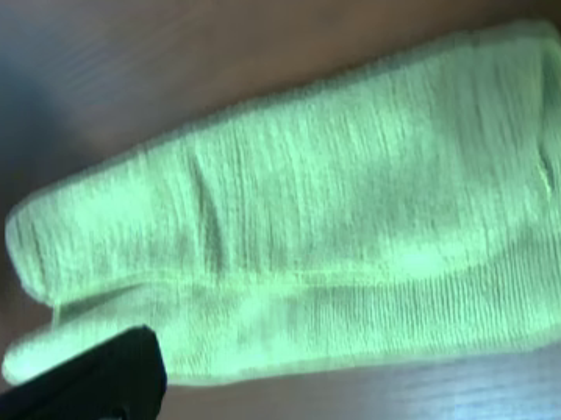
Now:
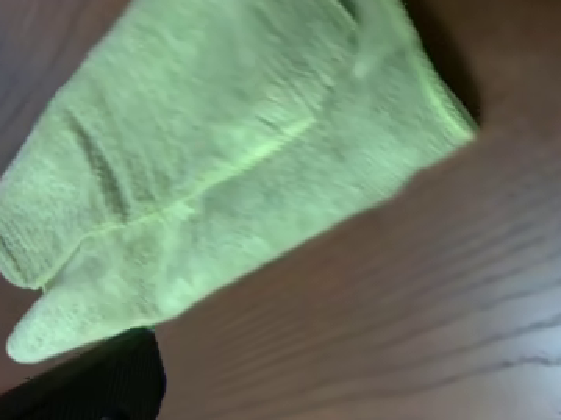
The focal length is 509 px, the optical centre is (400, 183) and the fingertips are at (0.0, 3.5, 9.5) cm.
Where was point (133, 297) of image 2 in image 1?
[190, 355]
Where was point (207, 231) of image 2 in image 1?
[312, 321]
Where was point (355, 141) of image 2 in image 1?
[518, 295]
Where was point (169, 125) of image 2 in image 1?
[309, 211]
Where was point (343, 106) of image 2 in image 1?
[515, 260]
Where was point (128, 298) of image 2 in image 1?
[184, 355]
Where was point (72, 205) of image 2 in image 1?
[143, 239]
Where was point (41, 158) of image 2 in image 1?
[135, 187]
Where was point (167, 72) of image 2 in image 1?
[334, 166]
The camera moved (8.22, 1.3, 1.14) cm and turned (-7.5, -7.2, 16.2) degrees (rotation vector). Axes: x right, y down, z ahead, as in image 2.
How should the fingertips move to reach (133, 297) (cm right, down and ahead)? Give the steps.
Match in image 1: (190, 355)
Lens distortion: small
Without the rotation = (190, 355) rotated by (7.5, 7.2, -16.2) degrees = (310, 318)
Parallax in x = 310 - 133 = 177 px
Pixels from centre = 310 - 400 = -90 px
Depth = (focal length * move right - pixels from centre * move ahead) / parallax = (509 * 8.22 - (-90) * 1.14) / 177 = (4183.98 - (-102.6)) / 177 = 4286.58 / 177 = 24.2 cm
Right of the camera = (x - centre x) * depth / focal length = (133 - 400) * 24.2 / 509 = -12.7 cm
Down from the camera = (y - centre y) * depth / focal length = (297 - 183) * 24.2 / 509 = 5.4 cm
From the fingertips = (right, down, depth) - fingertips = (-12.7, 5.4, 24.2) - (0.0, 3.5, 9.5) = (-12.7, 1.9, 14.7) cm
If I closed now, would that point be between the fingertips? no
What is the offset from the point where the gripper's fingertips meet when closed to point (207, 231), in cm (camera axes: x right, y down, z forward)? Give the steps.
Match in image 1: (312, 321)
Lens distortion: small
Without the rotation = (312, 321) rotated by (7.5, 7.2, -16.2) degrees = (409, 261)
Parallax in x = 409 - 207 = 202 px
Pixels from centre = 409 - 400 = 9 px
Depth = (focal length * move right - pixels from centre * move ahead) / parallax = (509 * 8.22 - 9 * 1.14) / 202 = (4183.98 - 10.26) / 202 = 4173.72 / 202 = 20.7 cm
Right of the camera = (x - centre x) * depth / focal length = (207 - 400) * 20.7 / 509 = -7.8 cm
Down from the camera = (y - centre y) * depth / focal length = (231 - 183) * 20.7 / 509 = 2.0 cm
From the fingertips = (right, down, depth) - fingertips = (-7.8, 2.0, 20.7) - (0.0, 3.5, 9.5) = (-7.8, -1.5, 11.2) cm
If I closed now, would that point be between the fingertips? no
